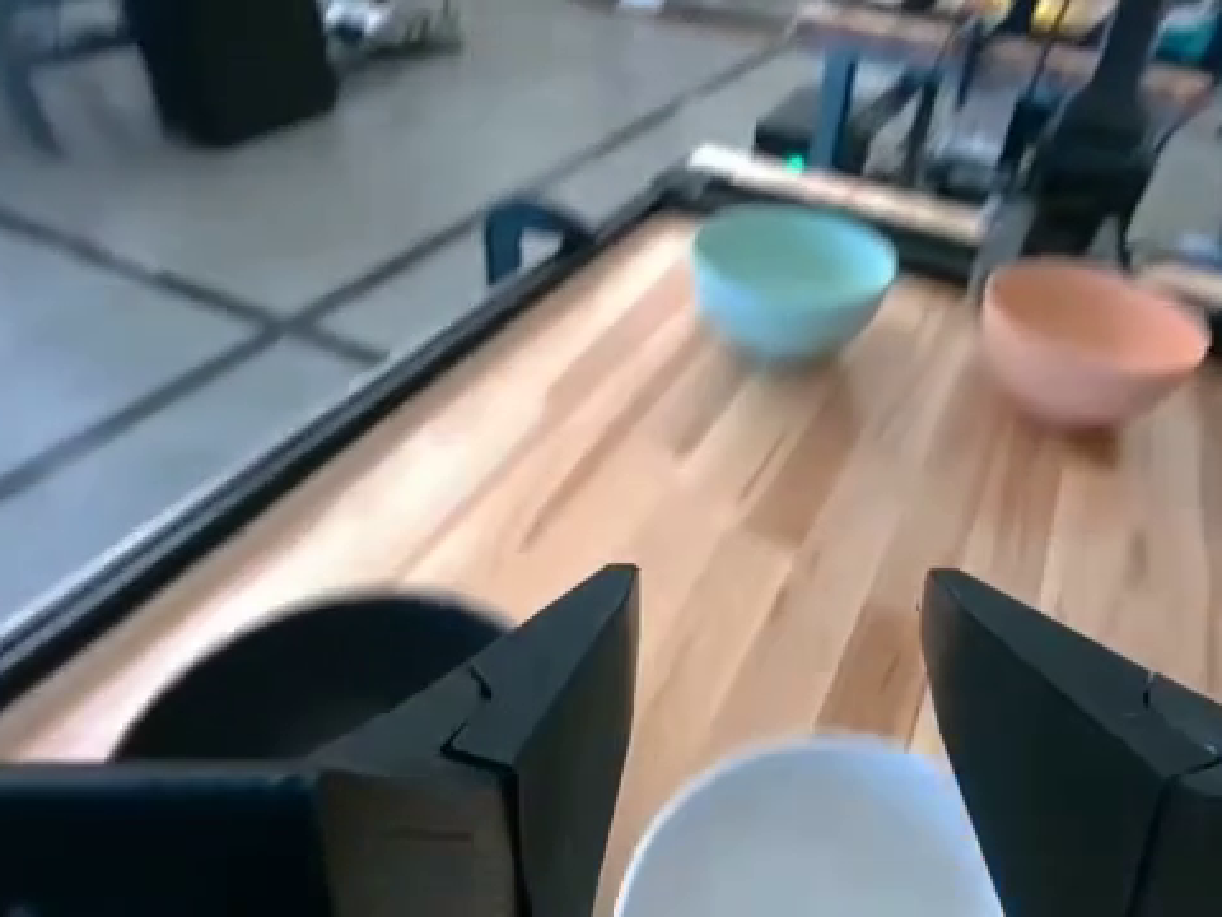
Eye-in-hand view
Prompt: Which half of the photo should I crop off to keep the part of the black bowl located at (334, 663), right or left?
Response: Right.

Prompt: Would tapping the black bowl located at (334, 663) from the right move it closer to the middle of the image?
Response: No.

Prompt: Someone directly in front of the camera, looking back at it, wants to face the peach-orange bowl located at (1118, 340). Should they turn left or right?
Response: Left.

